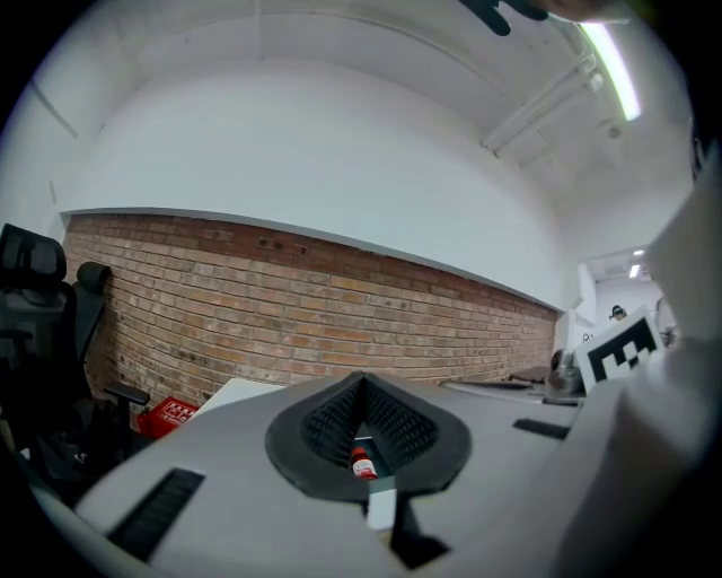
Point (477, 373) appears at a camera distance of 976 mm.
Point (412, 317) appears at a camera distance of 869 mm.
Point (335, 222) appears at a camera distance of 662 mm.
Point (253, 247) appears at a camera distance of 695 mm.
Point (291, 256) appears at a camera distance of 739 mm.
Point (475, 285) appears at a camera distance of 1030 mm.
